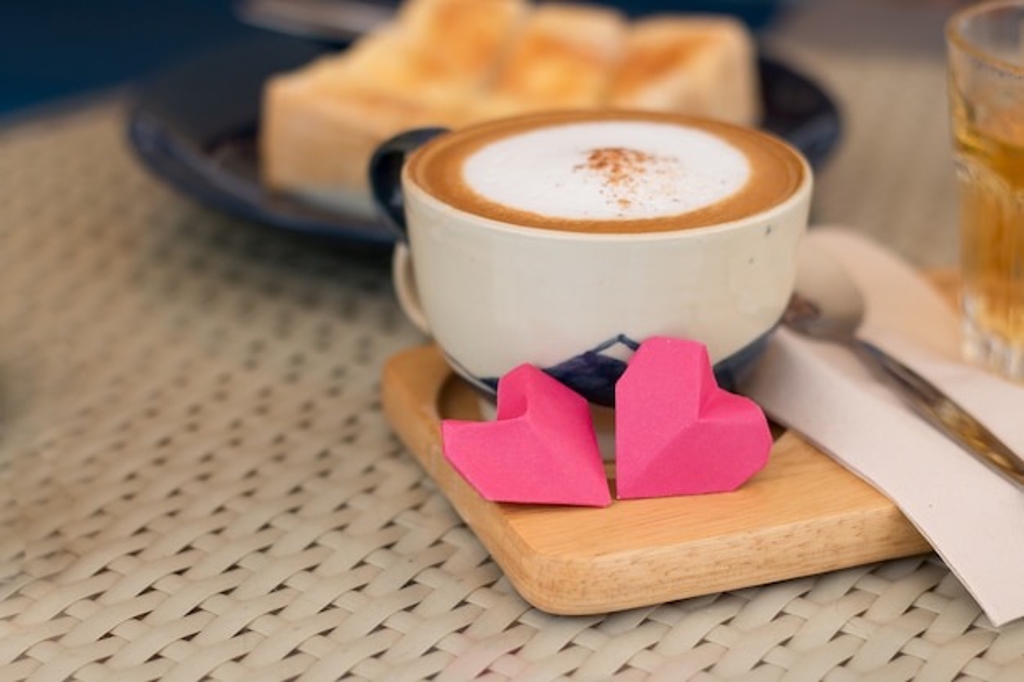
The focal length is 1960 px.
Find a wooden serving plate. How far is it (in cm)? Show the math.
Pixel: (663, 527)
Opposite edges: (398, 434), (928, 547)
Span in pixels = √((928 - 398)² + (547 - 434)²) = 542 px
Physical span ≈ 12.6 cm
Depth = focal length × physical span / span in pixels = 1960 × 12.6 / 542 = 45.6 cm
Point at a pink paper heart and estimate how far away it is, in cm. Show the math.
Pixel: (530, 445)
Opposite edges: (442, 422), (602, 465)
Span in pixels = √((602 - 442)² + (465 - 422)²) = 166 px
Physical span ≈ 3.9 cm
Depth = focal length × physical span / span in pixels = 1960 × 3.9 / 166 = 46.0 cm
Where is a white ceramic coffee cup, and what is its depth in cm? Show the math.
Pixel: (586, 283)
Opposite edges: (393, 273), (789, 296)
Span in pixels = √((789 - 393)² + (296 - 273)²) = 397 px
Physical span ≈ 9.5 cm
Depth = focal length × physical span / span in pixels = 1960 × 9.5 / 397 = 46.9 cm
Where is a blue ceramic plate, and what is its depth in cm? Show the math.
Pixel: (226, 128)
Opposite edges: (133, 138), (839, 118)
Span in pixels = √((839 - 133)² + (138 - 118)²) = 706 px
Physical span ≈ 25.2 cm
Depth = focal length × physical span / span in pixels = 1960 × 25.2 / 706 = 70.0 cm
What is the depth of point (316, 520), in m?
0.494
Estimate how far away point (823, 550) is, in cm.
45.9
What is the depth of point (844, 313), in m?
0.555
